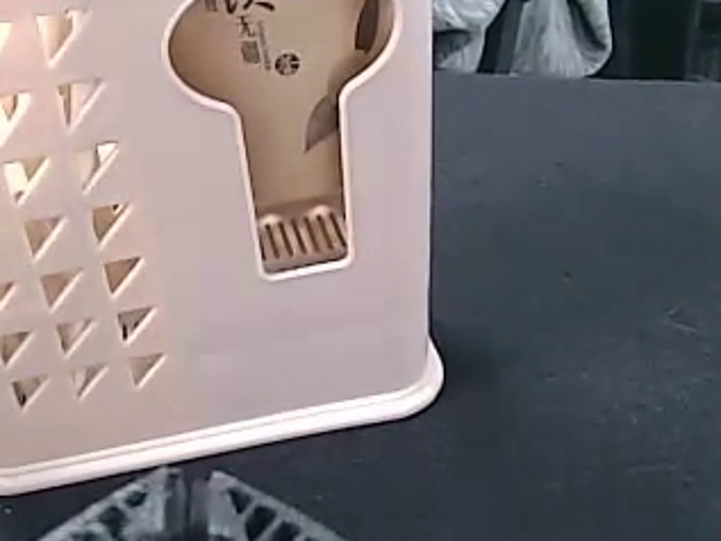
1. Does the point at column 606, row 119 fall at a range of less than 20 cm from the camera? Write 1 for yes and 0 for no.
0
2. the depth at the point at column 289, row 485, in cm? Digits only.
26.7
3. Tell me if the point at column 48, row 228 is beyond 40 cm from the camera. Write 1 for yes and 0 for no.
0
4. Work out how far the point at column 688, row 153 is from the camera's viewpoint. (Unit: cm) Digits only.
38.3
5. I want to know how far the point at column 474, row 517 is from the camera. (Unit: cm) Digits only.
25.9
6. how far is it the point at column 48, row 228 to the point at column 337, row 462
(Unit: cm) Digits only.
9.8
